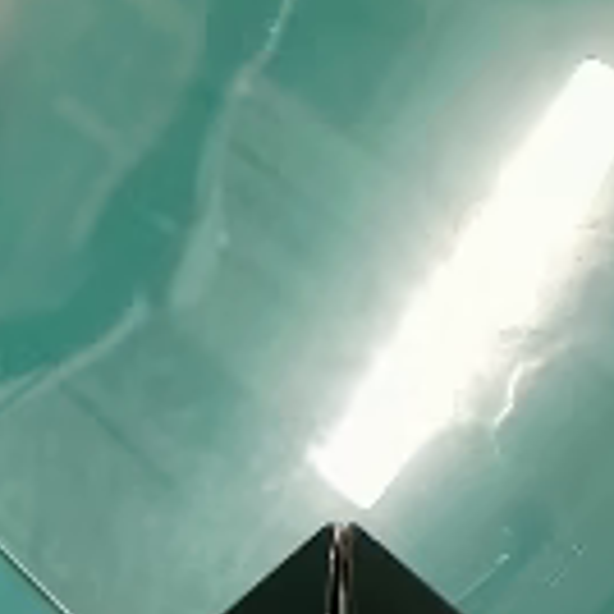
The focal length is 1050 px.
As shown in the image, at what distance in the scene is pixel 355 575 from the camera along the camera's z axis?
14.5 cm

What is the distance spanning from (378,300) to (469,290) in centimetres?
4.1

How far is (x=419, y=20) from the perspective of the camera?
451 mm

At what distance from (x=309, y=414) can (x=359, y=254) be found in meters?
0.076

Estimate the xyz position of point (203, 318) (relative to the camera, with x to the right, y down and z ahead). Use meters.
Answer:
(-0.049, 0.006, 0.498)

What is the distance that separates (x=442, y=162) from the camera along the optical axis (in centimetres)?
44.7

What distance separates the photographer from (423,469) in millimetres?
451

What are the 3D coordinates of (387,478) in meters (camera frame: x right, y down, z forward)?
(0.035, 0.076, 0.458)

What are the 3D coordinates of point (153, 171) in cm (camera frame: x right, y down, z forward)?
(-7.4, -6.5, 51.0)

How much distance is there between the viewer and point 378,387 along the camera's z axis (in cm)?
46.0

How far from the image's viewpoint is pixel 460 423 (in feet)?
1.455

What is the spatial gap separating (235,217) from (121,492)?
0.150m

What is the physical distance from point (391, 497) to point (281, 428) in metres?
0.061

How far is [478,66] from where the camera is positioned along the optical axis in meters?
0.440

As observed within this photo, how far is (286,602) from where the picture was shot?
13.4cm

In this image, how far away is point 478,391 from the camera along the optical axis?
0.440 m

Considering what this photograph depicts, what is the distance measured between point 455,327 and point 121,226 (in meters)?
0.177

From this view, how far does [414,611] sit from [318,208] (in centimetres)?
34.9
